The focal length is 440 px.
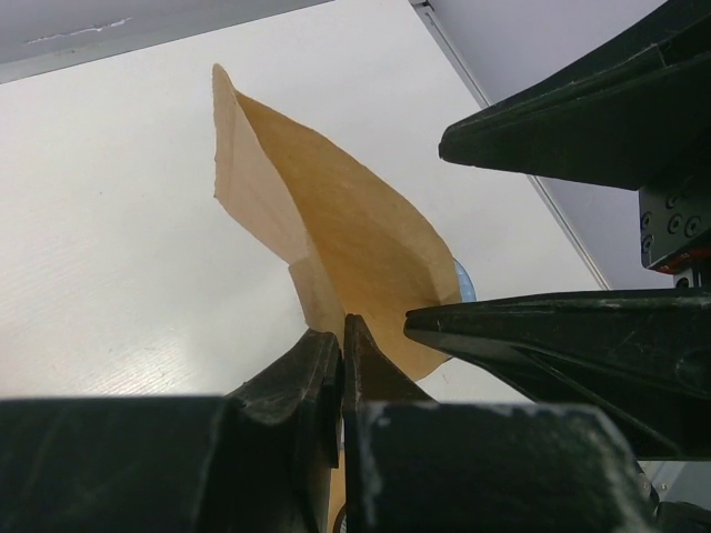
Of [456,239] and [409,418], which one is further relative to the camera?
[456,239]

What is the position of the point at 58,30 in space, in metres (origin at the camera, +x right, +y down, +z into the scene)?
(-0.302, -0.240, 0.430)

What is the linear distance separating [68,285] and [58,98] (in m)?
0.19

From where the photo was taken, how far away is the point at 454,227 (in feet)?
1.83

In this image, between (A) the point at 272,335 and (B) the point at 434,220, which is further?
(B) the point at 434,220

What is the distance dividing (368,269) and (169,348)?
0.32m

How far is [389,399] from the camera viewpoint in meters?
0.08

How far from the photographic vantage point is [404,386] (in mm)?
83

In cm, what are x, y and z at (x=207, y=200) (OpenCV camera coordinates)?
(-15.7, -7.2, 44.6)

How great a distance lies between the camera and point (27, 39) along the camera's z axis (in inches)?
16.50

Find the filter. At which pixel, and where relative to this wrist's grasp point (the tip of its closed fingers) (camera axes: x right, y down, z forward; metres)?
[333,244], offset (-0.004, -0.024, -0.014)

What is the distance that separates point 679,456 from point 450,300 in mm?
71

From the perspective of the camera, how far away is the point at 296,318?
0.45m

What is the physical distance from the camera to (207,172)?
453 millimetres

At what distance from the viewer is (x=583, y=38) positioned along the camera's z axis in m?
0.56

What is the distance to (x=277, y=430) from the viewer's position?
43mm

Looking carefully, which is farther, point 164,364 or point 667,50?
point 164,364

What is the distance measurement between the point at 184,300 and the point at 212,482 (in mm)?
408
